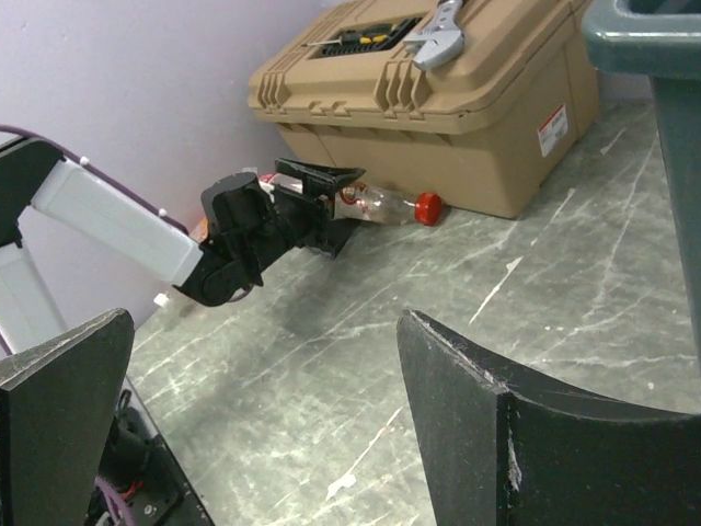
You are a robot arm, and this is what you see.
How deep is the tan toolbox at (463, 130) relative to the fingertips, in the gripper's pointing direction? Tell me briefly. Answer: About 31.3 cm along the axis.
State the lateral offset of the tan toolbox at (463, 130) with respect to the gripper tips. Tell me briefly. Answer: 18.0 cm right.
Advance the TCP 6 cm along its approach direction: would it remain short of the bin at (663, 38)? Reply YES or NO. Answer: NO.
Before grasping the bin at (663, 38), does the gripper need to go left? Reply YES or NO. Answer: NO.
